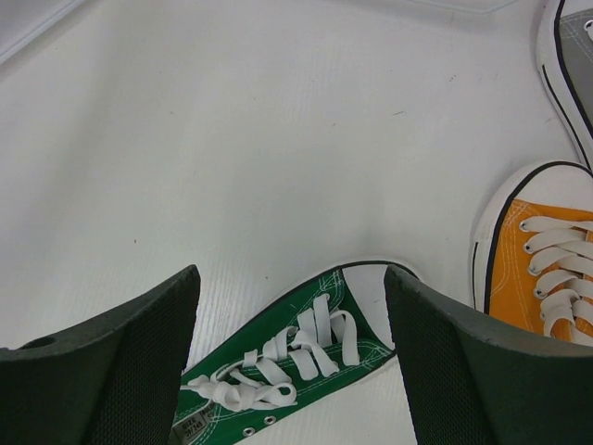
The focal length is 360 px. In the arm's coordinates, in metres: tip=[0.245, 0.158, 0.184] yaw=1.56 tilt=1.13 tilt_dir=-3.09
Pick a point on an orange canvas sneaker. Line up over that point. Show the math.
Orange canvas sneaker: pixel (532, 260)
Going straight down, the gripper lands at: (314, 295)
Error right in the image: about 0.161 m
Error up in the image: about 0.023 m
Image right, in the arm's axes = (cos(yaw), sin(yaw)) = (cos(1.56), sin(1.56)) = (0.011, 1.000)
Image up, in the arm's axes = (-sin(yaw), cos(yaw)) = (-1.000, 0.011)
Move = error right * image right + error up * image up = 0.161 * (0.011, 1.000) + 0.023 * (-1.000, 0.011) = (-0.021, 0.161) m
Goal = tip + move = (0.245, 0.158) + (-0.021, 0.161) = (0.224, 0.319) m
Distance to move = sqrt((-0.021)^2 + 0.161^2) = 0.162 m
Lined up before the move (within 0.02 m)? 0.162 >= 0.02, so no
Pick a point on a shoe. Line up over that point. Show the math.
Shoe: pixel (256, 379)
Going straight down, the gripper lands at: (314, 295)
Error right in the image: about -0.039 m
Error up in the image: about -0.058 m
Image right, in the arm's axes = (cos(yaw), sin(yaw)) = (cos(1.56), sin(1.56)) = (0.011, 1.000)
Image up, in the arm's axes = (-sin(yaw), cos(yaw)) = (-1.000, 0.011)
Move = error right * image right + error up * image up = -0.039 * (0.011, 1.000) + (-0.058) * (-1.000, 0.011) = (0.058, -0.040) m
Goal = tip + move = (0.245, 0.158) + (0.058, -0.040) = (0.303, 0.118) m
Distance to move = sqrt(0.058^2 + (-0.040)^2) = 0.070 m
Lined up before the move (within 0.02 m)? 0.070 >= 0.02, so no
